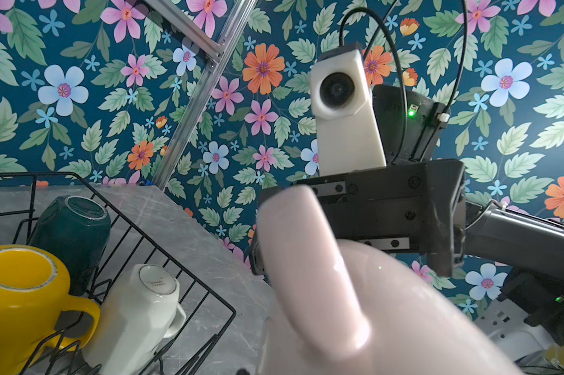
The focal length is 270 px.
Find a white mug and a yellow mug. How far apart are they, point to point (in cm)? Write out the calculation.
White mug: at (143, 315), depth ≈ 29.6 cm
Yellow mug: at (7, 299), depth ≈ 22.4 cm
Gap across the image ≈ 8.6 cm
Depth gap = 29.6 - 22.4 = 7.2 cm
Distance = √(gap across the image² + depth gap²) = √(8.6² + 7.2²) = 11.2 cm
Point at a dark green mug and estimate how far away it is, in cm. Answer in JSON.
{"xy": [73, 225], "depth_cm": 31.7}
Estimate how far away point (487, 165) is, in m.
0.635
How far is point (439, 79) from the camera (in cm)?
63.9
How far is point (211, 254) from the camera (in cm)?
73.6
